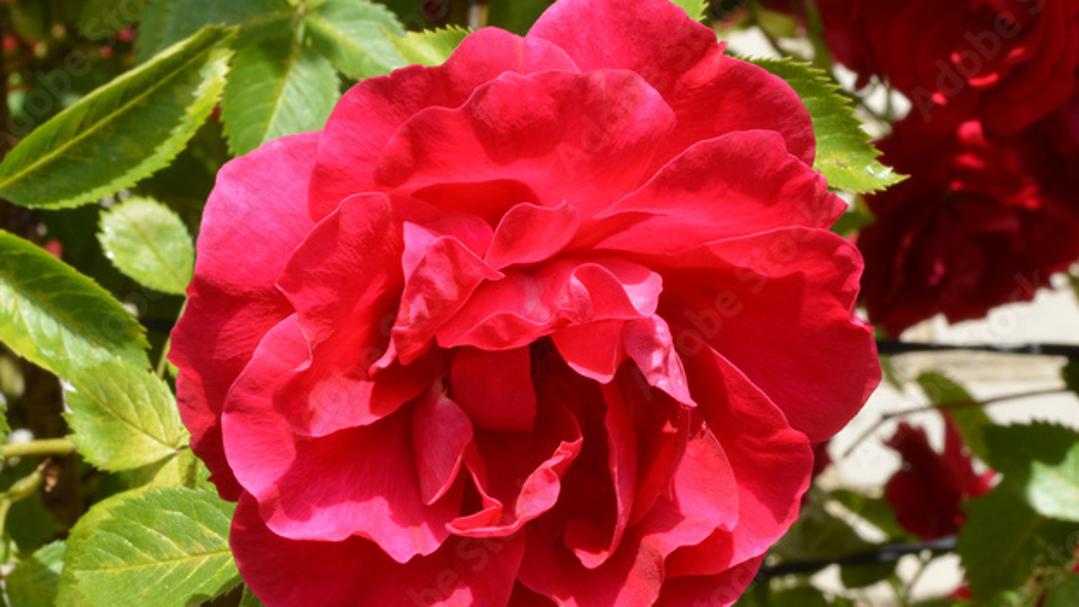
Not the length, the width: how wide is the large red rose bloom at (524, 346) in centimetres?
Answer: 9.1 cm wide.
